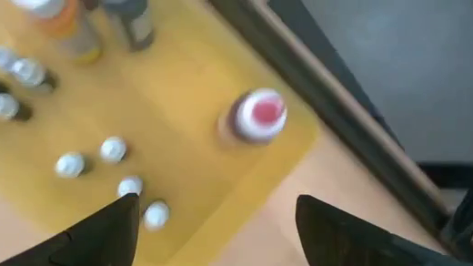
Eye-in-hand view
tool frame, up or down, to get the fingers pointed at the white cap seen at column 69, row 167 Down
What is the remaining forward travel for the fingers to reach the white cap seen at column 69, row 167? Approx. 11.2 centimeters
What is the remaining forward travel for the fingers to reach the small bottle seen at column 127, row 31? Approx. 13.8 centimeters
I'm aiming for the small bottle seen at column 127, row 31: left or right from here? Left
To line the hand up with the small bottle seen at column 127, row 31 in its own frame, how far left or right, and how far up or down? Left: 5.9 centimeters / up: 7.2 centimeters
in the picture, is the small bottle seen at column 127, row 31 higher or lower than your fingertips Higher
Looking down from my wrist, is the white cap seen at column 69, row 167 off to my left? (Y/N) Y
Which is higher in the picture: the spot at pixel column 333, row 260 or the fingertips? The fingertips
